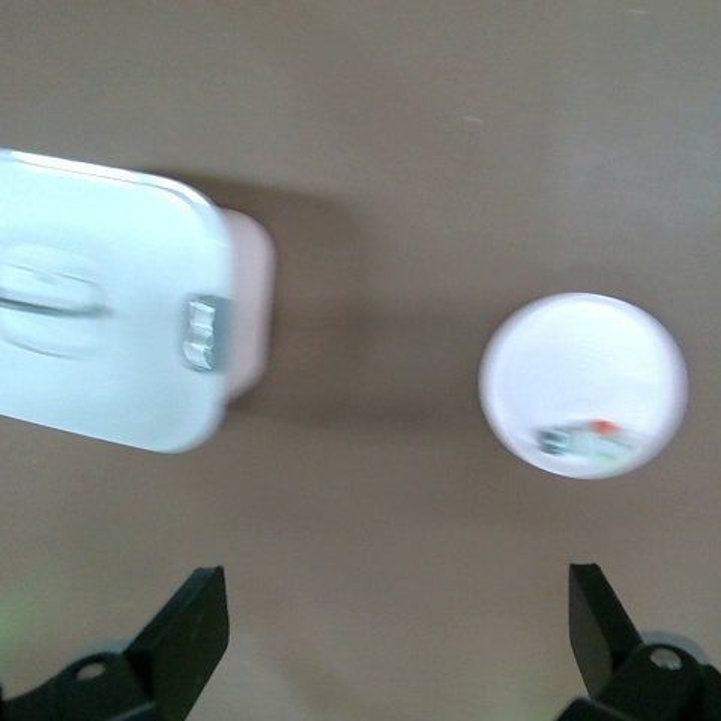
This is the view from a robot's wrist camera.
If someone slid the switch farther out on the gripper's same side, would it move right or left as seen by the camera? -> right
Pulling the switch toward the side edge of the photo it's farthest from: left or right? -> left
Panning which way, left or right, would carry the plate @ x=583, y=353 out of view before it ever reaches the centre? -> left
